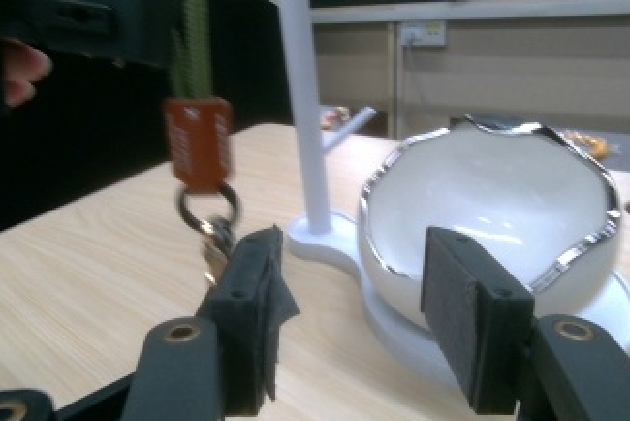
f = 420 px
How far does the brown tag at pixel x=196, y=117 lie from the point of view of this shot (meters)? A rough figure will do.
around 0.16m

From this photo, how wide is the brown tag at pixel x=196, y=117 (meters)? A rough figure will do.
around 0.02m

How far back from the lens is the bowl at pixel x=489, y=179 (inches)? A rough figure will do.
around 11in

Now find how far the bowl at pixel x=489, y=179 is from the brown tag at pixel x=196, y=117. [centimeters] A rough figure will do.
around 19cm

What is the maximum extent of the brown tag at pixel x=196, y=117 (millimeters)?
around 35mm

